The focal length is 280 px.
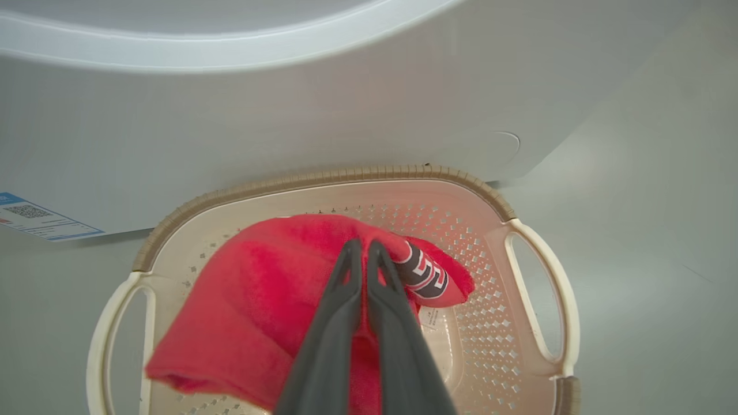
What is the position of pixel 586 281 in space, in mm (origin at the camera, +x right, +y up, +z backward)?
(278, -75, -353)

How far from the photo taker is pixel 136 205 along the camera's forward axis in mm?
262

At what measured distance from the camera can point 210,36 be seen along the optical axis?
0.449ft

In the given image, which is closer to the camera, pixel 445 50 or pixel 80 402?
pixel 445 50

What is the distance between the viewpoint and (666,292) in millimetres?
358

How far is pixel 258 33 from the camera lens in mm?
140

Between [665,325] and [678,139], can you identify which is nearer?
[665,325]

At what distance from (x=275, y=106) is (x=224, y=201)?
3.49 inches

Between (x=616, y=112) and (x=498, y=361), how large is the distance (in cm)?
51.2

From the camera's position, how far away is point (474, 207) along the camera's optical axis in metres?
0.216

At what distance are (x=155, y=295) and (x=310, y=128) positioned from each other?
176 millimetres

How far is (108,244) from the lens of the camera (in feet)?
1.034

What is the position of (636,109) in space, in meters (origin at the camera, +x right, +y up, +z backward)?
(0.475, 0.202, -0.476)

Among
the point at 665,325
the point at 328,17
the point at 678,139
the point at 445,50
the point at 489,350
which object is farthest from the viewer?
the point at 678,139

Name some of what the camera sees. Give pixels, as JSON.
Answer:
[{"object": "small cream perforated plastic basket", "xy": [323, 176]}]

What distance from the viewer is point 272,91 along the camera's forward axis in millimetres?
178

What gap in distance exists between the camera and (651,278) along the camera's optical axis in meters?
0.363

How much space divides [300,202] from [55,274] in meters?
0.310
